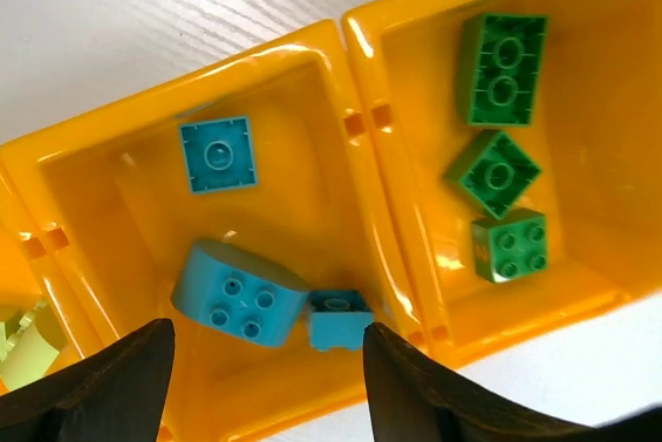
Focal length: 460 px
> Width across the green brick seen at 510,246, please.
36 millimetres
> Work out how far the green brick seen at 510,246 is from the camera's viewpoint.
237 millimetres
